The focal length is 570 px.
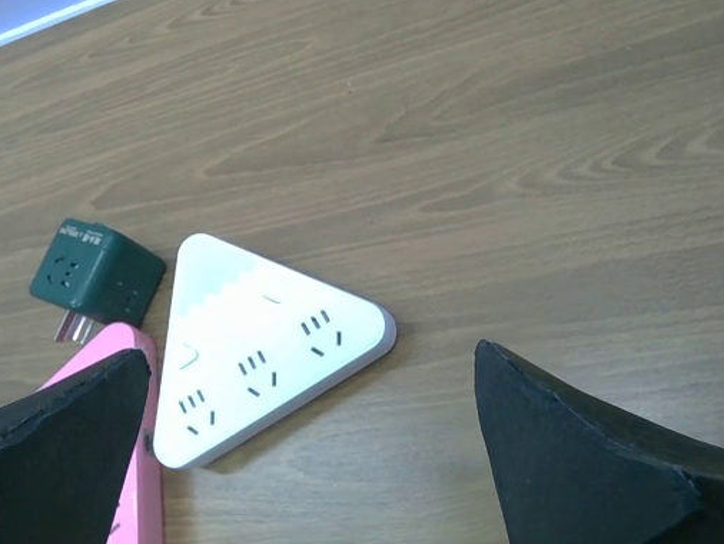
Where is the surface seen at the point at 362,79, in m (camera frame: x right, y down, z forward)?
(0.000, -0.136, 0.402)

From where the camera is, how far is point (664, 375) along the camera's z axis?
0.894 ft

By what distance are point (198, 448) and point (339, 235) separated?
0.153 meters

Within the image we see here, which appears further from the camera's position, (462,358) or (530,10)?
(530,10)

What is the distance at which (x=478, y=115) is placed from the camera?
14.18 inches

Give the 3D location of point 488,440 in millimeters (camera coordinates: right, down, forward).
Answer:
(30, 41, 137)

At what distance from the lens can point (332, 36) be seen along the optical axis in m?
0.428

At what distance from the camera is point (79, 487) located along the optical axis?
10.5cm

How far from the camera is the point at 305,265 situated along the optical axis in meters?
0.360

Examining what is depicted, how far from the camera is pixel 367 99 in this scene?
39.5cm

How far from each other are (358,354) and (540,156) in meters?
0.158

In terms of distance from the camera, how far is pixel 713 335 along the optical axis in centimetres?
27.3

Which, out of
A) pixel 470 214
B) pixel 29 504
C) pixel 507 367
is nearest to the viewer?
pixel 29 504

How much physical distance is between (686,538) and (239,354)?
10.51 inches

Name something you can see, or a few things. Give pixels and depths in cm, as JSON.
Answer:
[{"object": "plug", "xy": [90, 269], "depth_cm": 34.1}, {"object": "white block", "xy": [262, 345], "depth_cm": 30.6}]

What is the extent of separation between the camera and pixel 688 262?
0.288 meters

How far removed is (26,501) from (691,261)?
299 mm

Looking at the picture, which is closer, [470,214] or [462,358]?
[462,358]
